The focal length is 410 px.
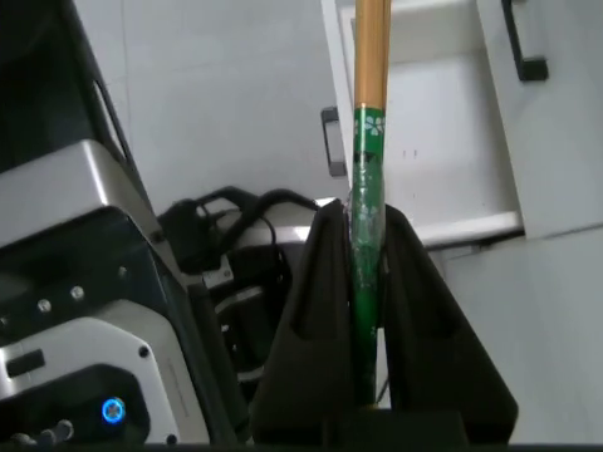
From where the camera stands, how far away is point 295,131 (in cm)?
104.9

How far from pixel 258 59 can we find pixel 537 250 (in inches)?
36.03

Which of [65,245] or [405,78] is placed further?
[405,78]

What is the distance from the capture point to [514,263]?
1.552 feet

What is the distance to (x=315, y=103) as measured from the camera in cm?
105.0

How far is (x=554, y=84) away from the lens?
0.328 metres

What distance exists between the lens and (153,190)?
3.652ft

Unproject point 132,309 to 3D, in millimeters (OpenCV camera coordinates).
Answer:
(-115, 57, 284)

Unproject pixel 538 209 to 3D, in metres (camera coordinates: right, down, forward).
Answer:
(0.237, -0.017, 0.390)

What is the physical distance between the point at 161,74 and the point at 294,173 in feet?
1.605

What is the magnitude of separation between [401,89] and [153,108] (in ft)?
2.512

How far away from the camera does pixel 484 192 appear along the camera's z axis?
602 mm

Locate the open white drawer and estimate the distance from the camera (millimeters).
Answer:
(435, 119), 629 millimeters

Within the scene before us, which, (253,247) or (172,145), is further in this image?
(172,145)

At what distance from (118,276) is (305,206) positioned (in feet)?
1.827

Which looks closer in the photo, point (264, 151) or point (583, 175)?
point (583, 175)

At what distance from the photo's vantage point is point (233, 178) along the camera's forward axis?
3.509 ft

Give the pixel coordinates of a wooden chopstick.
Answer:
(369,50)

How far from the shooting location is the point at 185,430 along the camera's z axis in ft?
0.861
